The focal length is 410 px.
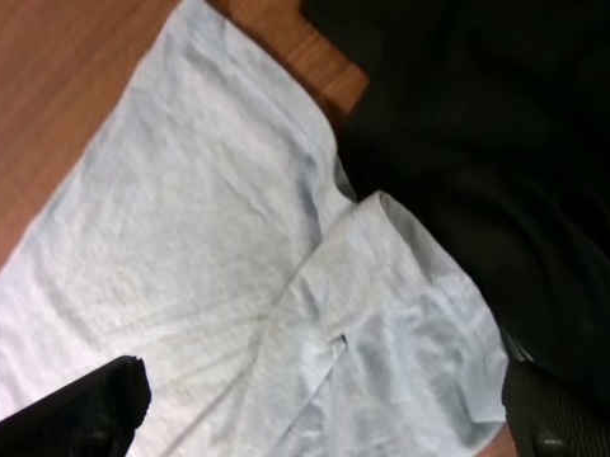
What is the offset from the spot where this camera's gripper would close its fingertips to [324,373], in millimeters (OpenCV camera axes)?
(7, 49, 142)

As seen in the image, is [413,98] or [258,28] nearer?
[413,98]

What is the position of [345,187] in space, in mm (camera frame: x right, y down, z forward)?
(22, -22, 222)

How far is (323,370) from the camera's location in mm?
237

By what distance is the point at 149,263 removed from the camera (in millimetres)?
274

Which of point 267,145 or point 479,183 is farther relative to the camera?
point 267,145

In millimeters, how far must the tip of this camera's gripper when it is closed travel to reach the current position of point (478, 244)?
126

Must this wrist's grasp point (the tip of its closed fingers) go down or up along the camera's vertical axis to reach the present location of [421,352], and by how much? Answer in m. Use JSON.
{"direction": "down", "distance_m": 0.032}

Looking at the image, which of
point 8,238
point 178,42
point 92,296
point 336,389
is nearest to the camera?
point 336,389

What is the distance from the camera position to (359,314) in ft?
0.745

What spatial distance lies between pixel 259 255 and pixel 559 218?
157 millimetres

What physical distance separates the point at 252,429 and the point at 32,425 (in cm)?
21.5

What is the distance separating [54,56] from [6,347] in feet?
0.721

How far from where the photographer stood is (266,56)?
0.237 meters

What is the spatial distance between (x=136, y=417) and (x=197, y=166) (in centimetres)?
18.4

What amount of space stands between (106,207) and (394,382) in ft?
0.709

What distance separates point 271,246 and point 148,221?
8.8 cm

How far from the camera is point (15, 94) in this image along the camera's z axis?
0.306 meters

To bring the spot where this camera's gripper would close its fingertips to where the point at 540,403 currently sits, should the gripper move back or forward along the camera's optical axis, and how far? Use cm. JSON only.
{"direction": "back", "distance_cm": 1.8}

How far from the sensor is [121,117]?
0.275 m

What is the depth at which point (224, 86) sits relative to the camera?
247 mm

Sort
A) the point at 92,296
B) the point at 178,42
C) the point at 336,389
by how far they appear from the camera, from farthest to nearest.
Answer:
the point at 92,296 → the point at 178,42 → the point at 336,389

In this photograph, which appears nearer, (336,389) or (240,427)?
(336,389)

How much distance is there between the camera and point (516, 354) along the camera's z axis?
18.9cm

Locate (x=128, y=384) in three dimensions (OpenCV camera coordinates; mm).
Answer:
(-37, 33, 88)

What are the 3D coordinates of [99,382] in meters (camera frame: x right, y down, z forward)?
(-0.038, 0.029, 0.078)

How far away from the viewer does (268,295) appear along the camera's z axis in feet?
0.806
